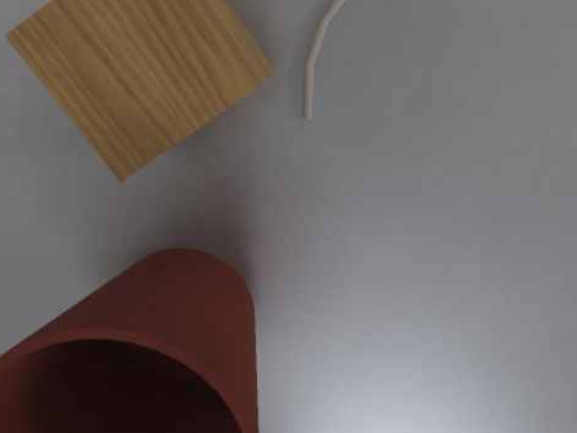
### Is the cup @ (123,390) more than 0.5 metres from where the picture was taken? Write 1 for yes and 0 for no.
0

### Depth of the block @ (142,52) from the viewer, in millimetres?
200 millimetres

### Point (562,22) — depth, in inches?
9.4 inches

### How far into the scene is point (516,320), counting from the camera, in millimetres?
272 millimetres

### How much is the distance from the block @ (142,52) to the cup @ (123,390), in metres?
0.131 metres

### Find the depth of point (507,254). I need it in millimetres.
264 millimetres

